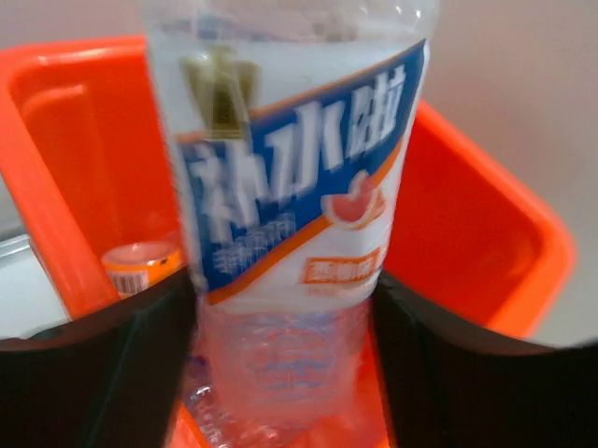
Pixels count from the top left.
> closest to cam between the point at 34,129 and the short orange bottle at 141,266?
The point at 34,129.
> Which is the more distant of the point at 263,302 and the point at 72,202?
The point at 72,202.
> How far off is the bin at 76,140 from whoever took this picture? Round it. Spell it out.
Twenty-five centimetres.
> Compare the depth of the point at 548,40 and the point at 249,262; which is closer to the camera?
The point at 249,262.
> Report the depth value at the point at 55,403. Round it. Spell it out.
Six centimetres.
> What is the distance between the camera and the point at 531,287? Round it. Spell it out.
Twenty-two centimetres.
